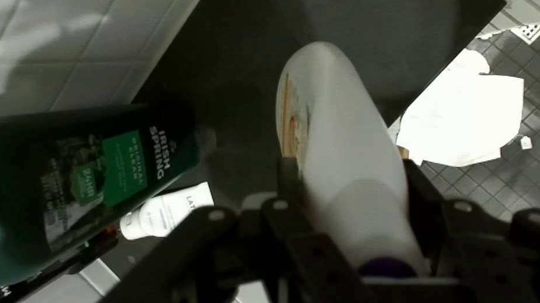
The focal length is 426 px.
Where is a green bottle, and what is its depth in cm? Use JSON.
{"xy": [16, 182], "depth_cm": 21.6}
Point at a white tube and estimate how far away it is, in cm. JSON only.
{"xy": [155, 217], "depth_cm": 43.9}
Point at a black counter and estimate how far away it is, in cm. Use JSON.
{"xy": [364, 3], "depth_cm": 35.4}
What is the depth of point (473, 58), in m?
1.193
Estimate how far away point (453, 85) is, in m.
1.186
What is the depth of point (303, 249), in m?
0.097
